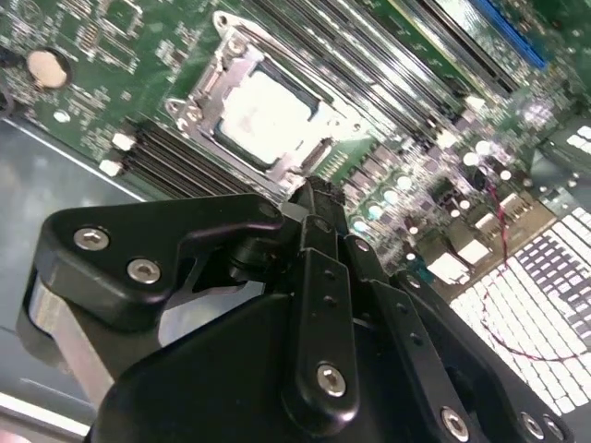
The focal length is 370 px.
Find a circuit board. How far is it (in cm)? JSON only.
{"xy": [409, 82], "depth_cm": 20.3}
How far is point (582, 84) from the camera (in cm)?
18.7
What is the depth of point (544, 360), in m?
0.174
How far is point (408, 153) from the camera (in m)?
0.227
